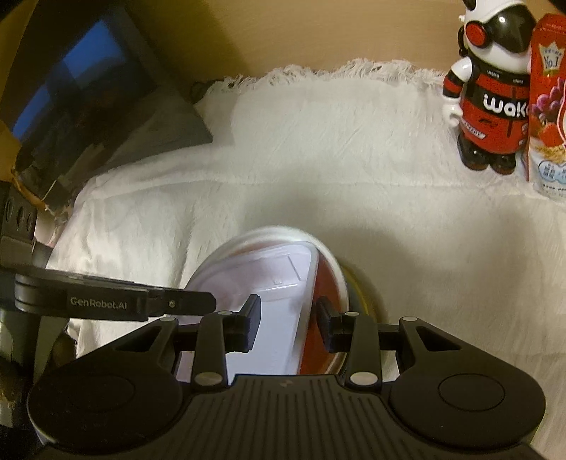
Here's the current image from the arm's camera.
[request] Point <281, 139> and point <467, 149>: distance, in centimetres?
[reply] Roughly 27.3cm in a straight line.
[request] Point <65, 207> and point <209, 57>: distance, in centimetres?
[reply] Roughly 77.0cm in a straight line.
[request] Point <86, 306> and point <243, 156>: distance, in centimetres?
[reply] Roughly 33.9cm in a straight line.
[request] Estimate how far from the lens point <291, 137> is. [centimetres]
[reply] 37.5cm or so.
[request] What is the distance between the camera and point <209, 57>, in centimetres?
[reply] Estimated at 36.8cm.
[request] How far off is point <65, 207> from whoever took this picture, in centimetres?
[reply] The camera is 70.8cm from point <65, 207>.
